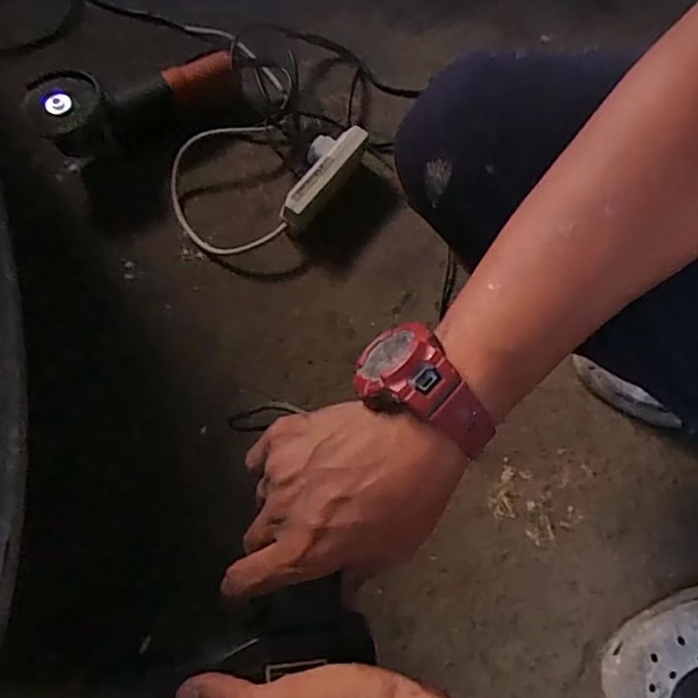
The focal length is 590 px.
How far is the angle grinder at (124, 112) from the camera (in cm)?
79.5
